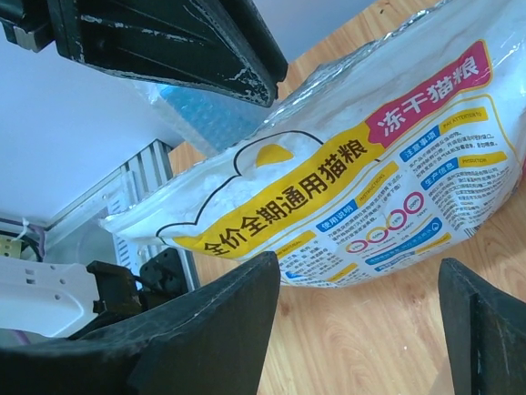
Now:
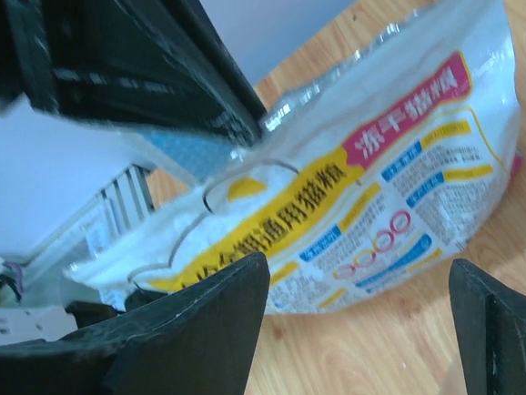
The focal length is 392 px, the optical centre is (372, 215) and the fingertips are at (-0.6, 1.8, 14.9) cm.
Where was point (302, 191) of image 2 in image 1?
[325, 162]
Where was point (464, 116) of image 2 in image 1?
[483, 103]
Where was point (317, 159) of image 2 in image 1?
[341, 133]
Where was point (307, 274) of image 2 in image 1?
[321, 244]
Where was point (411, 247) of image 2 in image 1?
[422, 228]
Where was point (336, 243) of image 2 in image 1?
[351, 216]
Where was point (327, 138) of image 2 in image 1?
[353, 113]
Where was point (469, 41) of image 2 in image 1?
[492, 31]
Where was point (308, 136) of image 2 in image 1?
[335, 109]
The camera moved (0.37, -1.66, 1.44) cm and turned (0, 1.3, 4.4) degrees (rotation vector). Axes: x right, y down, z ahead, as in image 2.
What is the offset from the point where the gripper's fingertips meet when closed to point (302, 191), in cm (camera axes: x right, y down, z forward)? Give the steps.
Match in image 1: (325, 162)
Lens distortion: small
Without the rotation = (325, 162) rotated by (0, -1.3, -4.4) degrees = (312, 166)
Parallax in y = 166 - 191 = -25 px
Pixels from centre = 166 - 215 = -49 px
Depth = (focal length · move down - pixels from centre · move ahead) / parallax = (392 · (-1.66) - (-49) · 1.44) / (-25) = (-650.72 - (-70.56)) / (-25) = -580.16 / (-25) = 23.2 cm
Right of the camera = (x - centre x) · depth / focal length = (302 - 372) · 23.2 / 392 = -4.1 cm
Down from the camera = (y - centre y) · depth / focal length = (191 - 215) · 23.2 / 392 = -1.4 cm
From the fingertips = (right, down, depth) - fingertips = (-4.1, -1.4, 23.2) - (-0.6, 1.8, 14.9) = (-3.5, -3.2, 8.3) cm
Would the fingertips close on that exact spot? no
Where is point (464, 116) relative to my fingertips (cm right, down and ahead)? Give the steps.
Match in image 1: (483, 103)
Lens distortion: small
Without the rotation = (483, 103) rotated by (0, -1.3, -4.4) degrees = (465, 96)
Parallax in y = 96 - 116 = -20 px
Pixels from centre = 96 - 215 = -119 px
Depth = (focal length · move down - pixels from centre · move ahead) / parallax = (392 · (-1.66) - (-119) · 1.44) / (-20) = (-650.72 - (-171.36)) / (-20) = -479.36 / (-20) = 24.0 cm
Right of the camera = (x - centre x) · depth / focal length = (464 - 372) · 24.0 / 392 = 5.6 cm
Down from the camera = (y - centre y) · depth / focal length = (116 - 215) · 24.0 / 392 = -6.1 cm
From the fingertips = (right, down, depth) - fingertips = (5.6, -6.1, 24.0) - (-0.6, 1.8, 14.9) = (6.2, -7.9, 9.1) cm
Would the fingertips close on that exact spot? no
